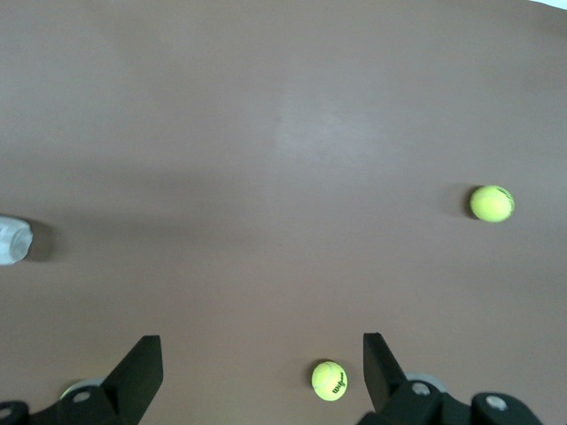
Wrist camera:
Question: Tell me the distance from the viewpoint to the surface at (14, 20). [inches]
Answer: 20.7 inches

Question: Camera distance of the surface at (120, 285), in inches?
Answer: 24.6 inches

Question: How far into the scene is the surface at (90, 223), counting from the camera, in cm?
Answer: 59.8 centimetres

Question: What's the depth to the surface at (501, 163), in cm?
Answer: 64.3 centimetres

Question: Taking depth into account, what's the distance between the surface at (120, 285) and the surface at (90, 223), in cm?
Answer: 12.4 centimetres

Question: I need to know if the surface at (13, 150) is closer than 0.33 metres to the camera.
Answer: no

